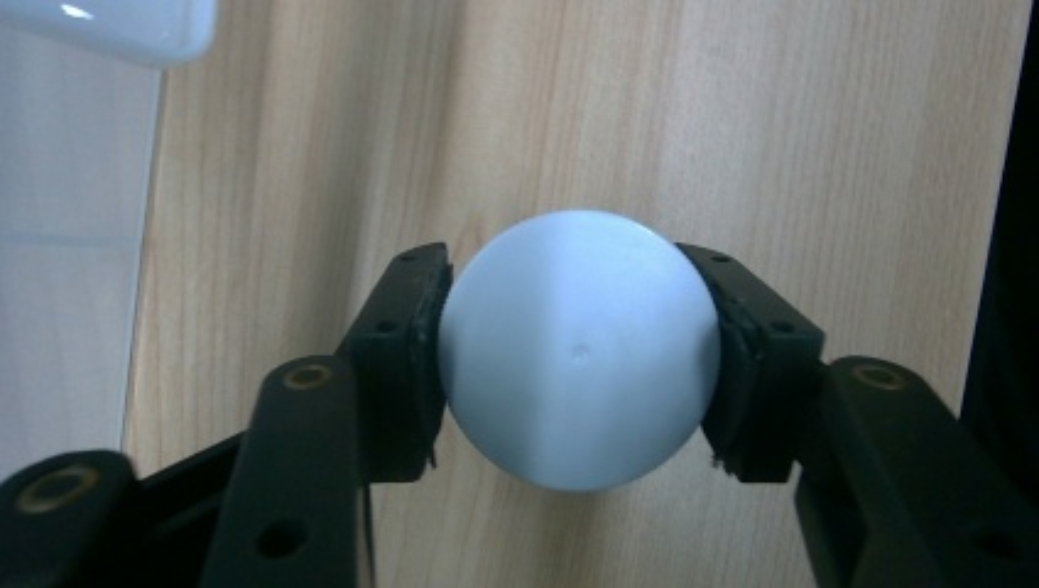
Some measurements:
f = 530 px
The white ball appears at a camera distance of 8.3 centimeters.
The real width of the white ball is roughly 4.5 centimeters.
